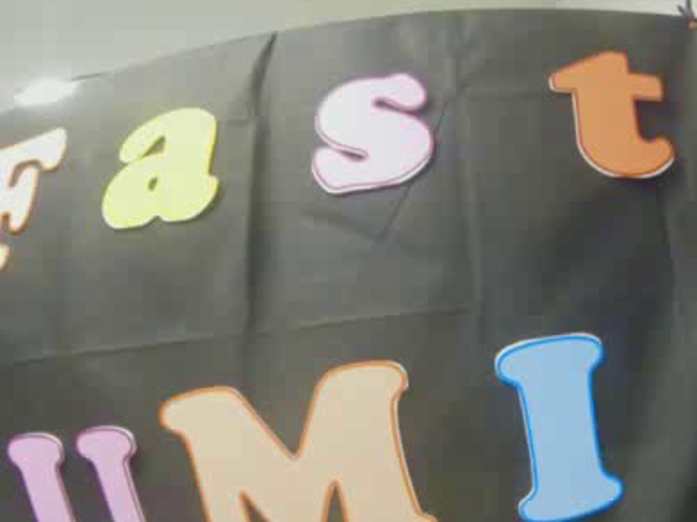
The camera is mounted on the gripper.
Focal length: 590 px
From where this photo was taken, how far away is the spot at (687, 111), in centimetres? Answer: I'd say 83.5 cm.
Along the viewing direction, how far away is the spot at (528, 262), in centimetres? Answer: The depth is 79.1 cm.
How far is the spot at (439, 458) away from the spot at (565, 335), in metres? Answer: Estimated: 0.269 m.
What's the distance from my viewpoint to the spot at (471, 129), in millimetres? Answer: The camera is 865 mm from the spot at (471, 129).
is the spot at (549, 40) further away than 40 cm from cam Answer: Yes
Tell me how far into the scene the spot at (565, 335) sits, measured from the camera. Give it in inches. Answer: Depth: 29.7 in.
